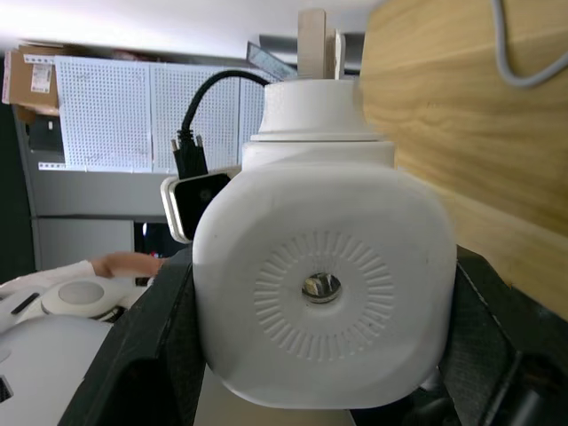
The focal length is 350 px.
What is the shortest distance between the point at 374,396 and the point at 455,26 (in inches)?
16.75

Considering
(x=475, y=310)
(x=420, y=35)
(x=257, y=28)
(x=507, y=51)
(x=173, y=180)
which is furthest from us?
(x=257, y=28)

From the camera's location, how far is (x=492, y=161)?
0.323 m

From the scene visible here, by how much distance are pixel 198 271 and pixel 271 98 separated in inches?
1.70

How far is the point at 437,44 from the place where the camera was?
41.1 cm

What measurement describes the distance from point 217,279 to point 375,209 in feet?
0.115

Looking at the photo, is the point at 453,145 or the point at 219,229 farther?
the point at 453,145

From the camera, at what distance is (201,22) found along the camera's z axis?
876mm

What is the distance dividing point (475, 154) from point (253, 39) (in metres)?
0.904

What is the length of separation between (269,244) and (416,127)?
0.442 m

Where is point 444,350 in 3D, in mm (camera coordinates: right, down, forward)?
(36, 30, 78)

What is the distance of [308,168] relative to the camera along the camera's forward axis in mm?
72

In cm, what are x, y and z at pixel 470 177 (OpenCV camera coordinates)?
(19.2, -3.9, 35.1)

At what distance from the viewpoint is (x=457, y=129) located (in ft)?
1.222

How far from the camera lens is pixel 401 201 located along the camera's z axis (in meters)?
0.069

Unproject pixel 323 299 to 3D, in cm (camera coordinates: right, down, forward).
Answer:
(0.9, 1.9, 7.8)

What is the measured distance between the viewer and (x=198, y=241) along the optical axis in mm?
73

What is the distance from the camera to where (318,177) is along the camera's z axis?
0.070 m

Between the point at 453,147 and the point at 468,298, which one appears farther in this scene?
the point at 453,147

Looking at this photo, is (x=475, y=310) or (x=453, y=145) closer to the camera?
(x=475, y=310)

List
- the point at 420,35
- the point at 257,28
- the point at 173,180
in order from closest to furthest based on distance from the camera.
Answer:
the point at 173,180 → the point at 420,35 → the point at 257,28

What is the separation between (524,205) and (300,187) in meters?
0.294

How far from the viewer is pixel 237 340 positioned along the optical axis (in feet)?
0.251
